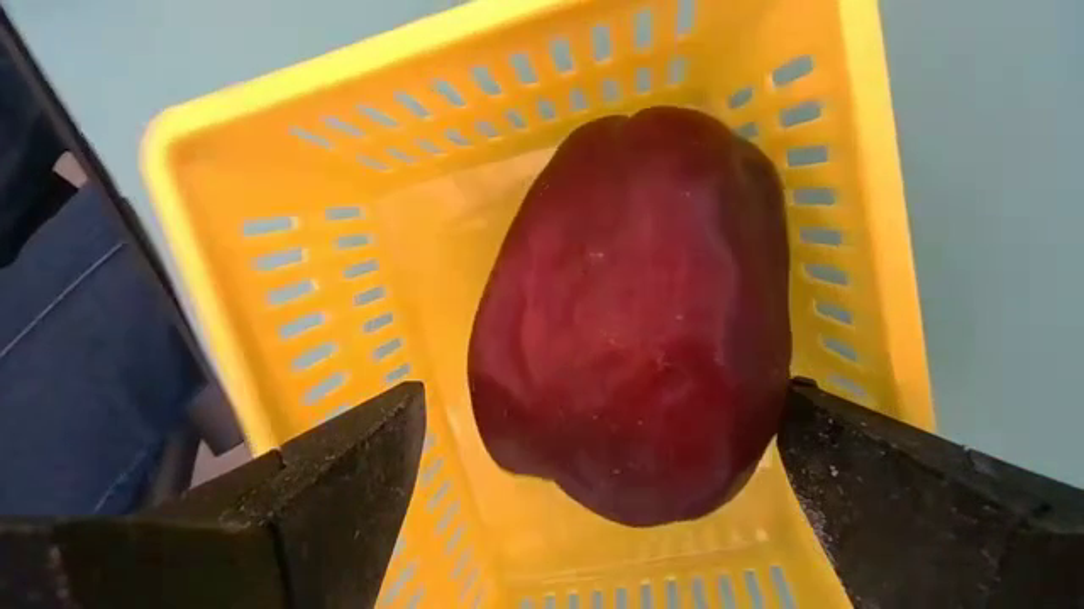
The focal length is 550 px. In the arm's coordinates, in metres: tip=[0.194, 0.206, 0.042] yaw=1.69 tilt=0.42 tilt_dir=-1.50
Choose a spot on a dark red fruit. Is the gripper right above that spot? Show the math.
Dark red fruit: at (636, 313)
Spot straight below the gripper: (596, 400)
Gap right in the image ≈ 0.009 m
Gap up in the image ≈ 0.024 m
Image right, in the arm's axes = (cos(yaw), sin(yaw)) = (cos(1.69), sin(1.69)) = (-0.119, 0.993)
Image up, in the arm's axes = (-sin(yaw), cos(yaw)) = (-0.993, -0.119)
Move = gap right × image right + gap up × image up = 0.009 × (-0.119, 0.993) + 0.024 × (-0.993, -0.119) = (-0.025, 0.006) m
Target = tip + move = (0.194, 0.206) + (-0.025, 0.006) = (0.169, 0.212) m
Length of the move = √((-0.025)² + 0.006²) = 0.026 m
Lined up (within 0.02 m)? 0.026 ≥ 0.02, so no
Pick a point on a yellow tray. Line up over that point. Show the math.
Yellow tray: at (290, 254)
Spot straight below the gripper: (596, 400)
Gap right in the image ≈ -0.076 m
Gap up in the image ≈ 0.023 m
Image right, in the arm's axes = (cos(yaw), sin(yaw)) = (cos(1.69), sin(1.69)) = (-0.119, 0.993)
Image up, in the arm's axes = (-sin(yaw), cos(yaw)) = (-0.993, -0.119)
Move = gap right × image right + gap up × image up = -0.076 × (-0.119, 0.993) + 0.023 × (-0.993, -0.119) = (-0.014, -0.078) m
Target = tip + move = (0.194, 0.206) + (-0.014, -0.078) = (0.180, 0.128) m
Length of the move = √((-0.014)² + (-0.078)²) = 0.079 m
Already lined up (within 0.02 m)? 0.079 ≥ 0.02, so no
